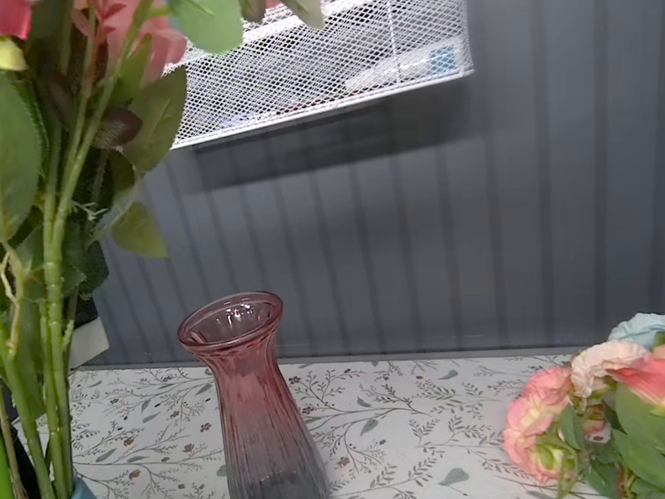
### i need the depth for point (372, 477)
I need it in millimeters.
The camera is 498 millimeters from point (372, 477).

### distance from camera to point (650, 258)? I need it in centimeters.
I'd estimate 62.5 centimeters.

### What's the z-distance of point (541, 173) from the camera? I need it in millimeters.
Close to 613 millimeters.

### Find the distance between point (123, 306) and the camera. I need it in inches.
I'd estimate 32.7 inches.

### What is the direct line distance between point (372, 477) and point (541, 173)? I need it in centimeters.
approx 39.3 centimeters

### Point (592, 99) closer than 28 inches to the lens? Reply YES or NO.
YES.

